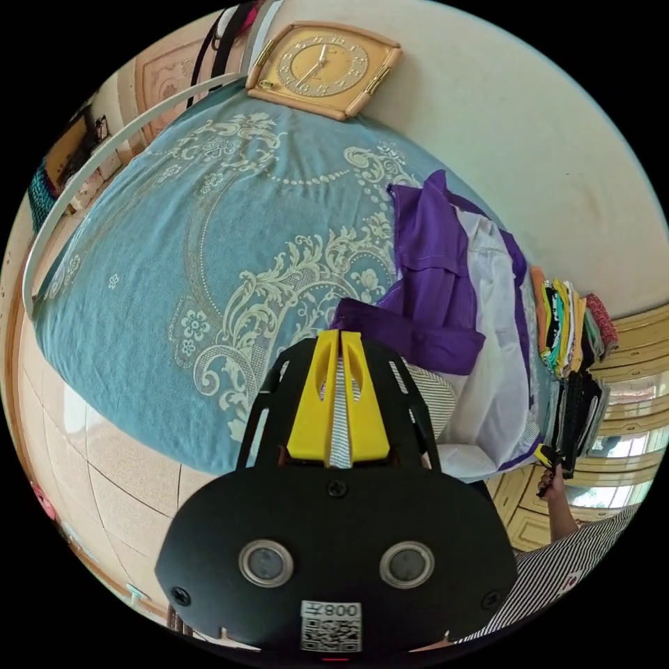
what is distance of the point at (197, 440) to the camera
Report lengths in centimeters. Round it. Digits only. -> 17
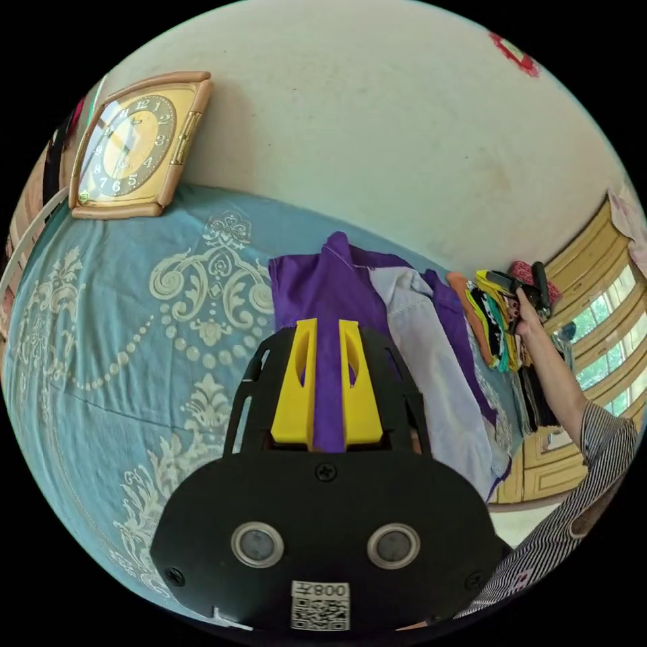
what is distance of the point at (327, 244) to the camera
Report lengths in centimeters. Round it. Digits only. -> 34
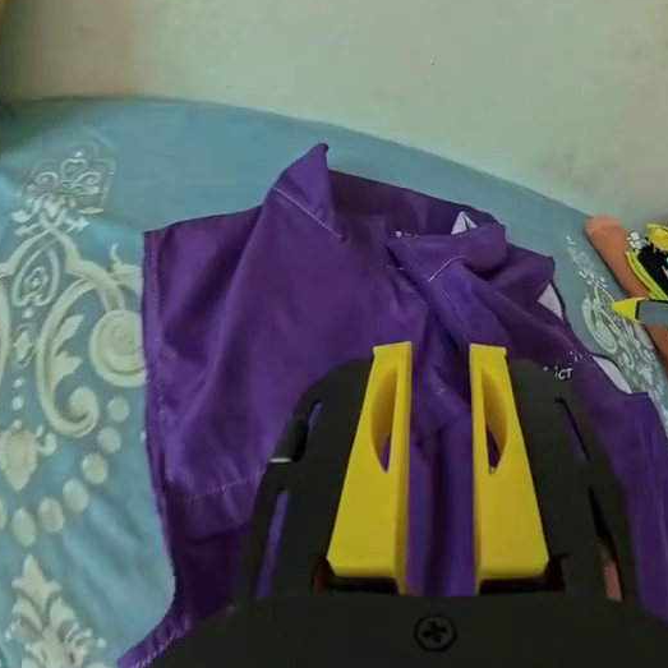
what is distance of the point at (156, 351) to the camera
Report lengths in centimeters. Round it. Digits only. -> 21
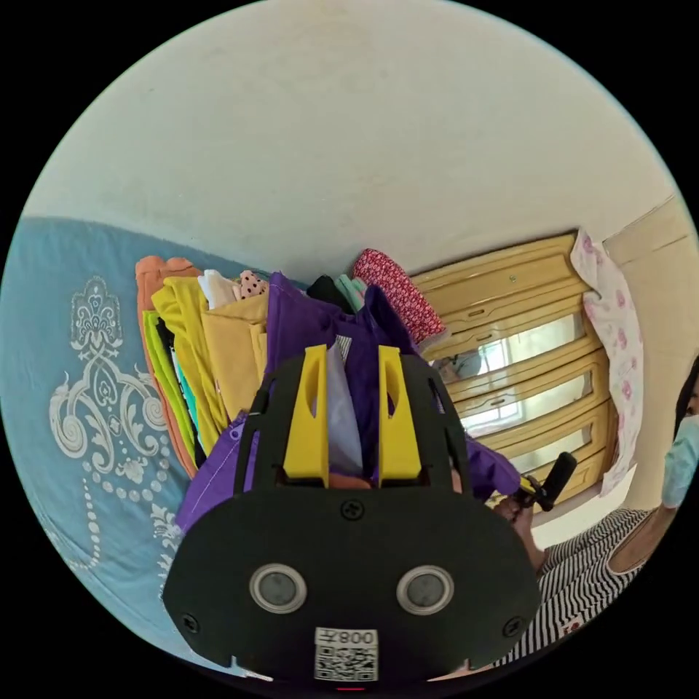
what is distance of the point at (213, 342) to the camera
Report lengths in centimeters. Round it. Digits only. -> 14
